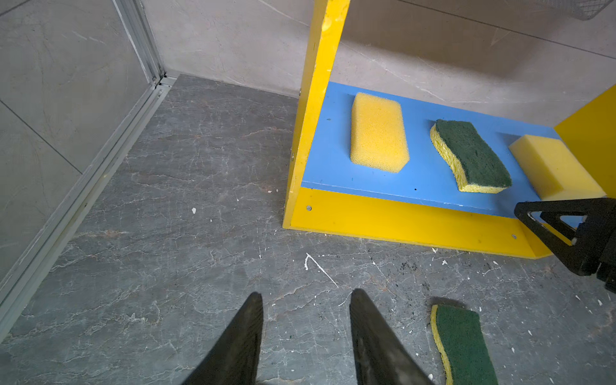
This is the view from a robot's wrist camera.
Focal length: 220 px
If the photo is rotated 90 degrees clockwise, which ends up farther left: the green sponge at 456,328 or the yellow sponge at 379,149?
the green sponge

Which has less clearance from the photo's bottom edge, the green sponge at 456,328 or the yellow sponge at 379,149?
the green sponge

